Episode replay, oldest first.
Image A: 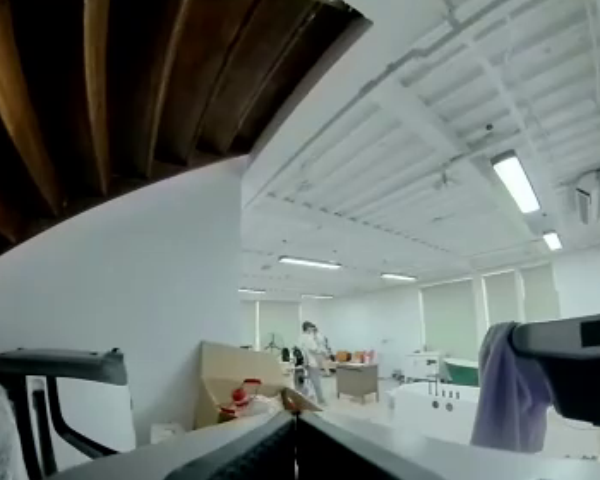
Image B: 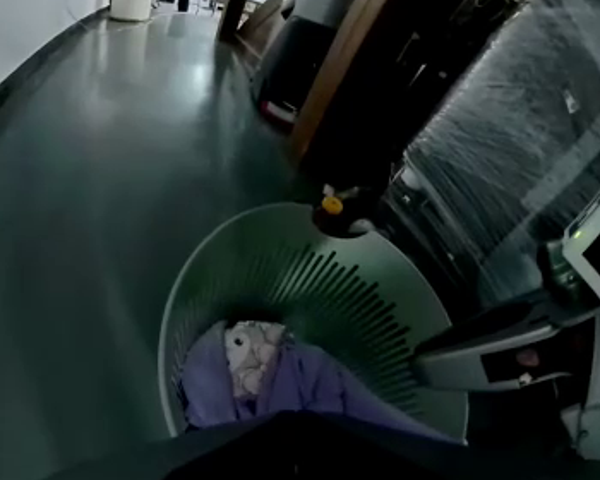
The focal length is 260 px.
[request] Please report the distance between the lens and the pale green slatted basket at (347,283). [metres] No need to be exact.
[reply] 0.4
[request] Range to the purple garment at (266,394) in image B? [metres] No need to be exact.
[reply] 0.3
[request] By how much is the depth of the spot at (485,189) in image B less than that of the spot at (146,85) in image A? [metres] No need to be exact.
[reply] 0.4
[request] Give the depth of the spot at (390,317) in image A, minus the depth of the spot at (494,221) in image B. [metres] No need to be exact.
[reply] 5.1
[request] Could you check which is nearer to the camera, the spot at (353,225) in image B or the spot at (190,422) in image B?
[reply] spot at (190,422) in image B
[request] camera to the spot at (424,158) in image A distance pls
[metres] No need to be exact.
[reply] 2.1
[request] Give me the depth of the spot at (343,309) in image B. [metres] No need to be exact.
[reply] 0.4
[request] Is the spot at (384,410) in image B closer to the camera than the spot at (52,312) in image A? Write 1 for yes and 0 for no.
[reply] 1
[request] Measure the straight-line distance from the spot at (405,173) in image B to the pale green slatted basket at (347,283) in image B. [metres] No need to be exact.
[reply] 0.3
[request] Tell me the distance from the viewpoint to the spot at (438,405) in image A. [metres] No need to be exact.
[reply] 2.5
